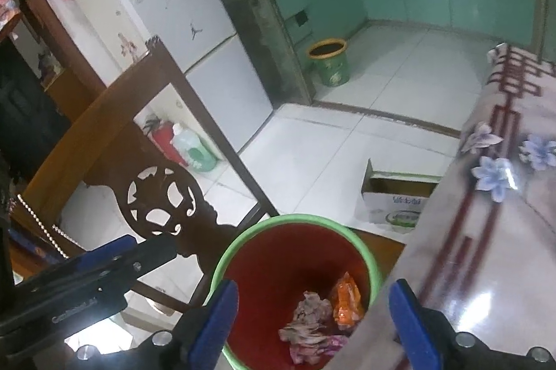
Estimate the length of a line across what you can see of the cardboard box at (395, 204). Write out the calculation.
True size ≈ 20.7 cm
Opposite edges: (391, 225), (403, 173)
Size in the image = √((403 - 391)² + (225 - 173)²) = 53 px
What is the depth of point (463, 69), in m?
1.522
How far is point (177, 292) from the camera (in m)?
1.238
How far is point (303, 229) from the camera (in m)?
0.427
